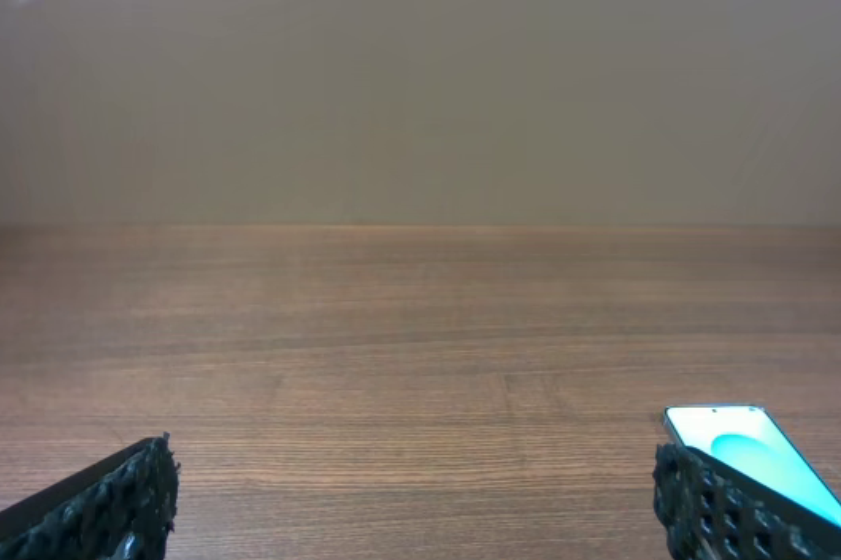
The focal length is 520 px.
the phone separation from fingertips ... 31.3 centimeters
